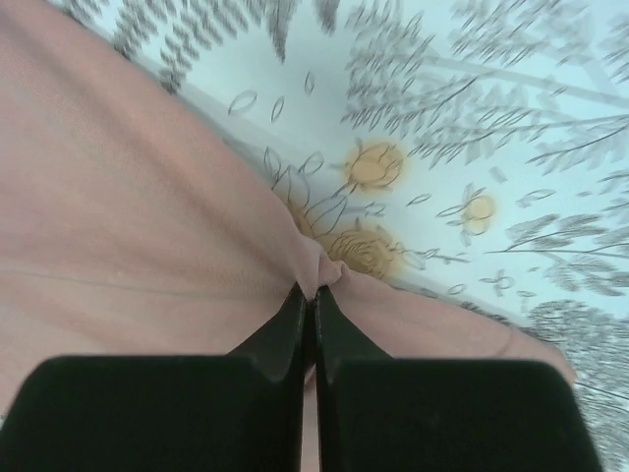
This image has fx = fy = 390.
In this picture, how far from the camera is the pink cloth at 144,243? 169 millimeters
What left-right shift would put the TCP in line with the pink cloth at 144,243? 73 millimeters left
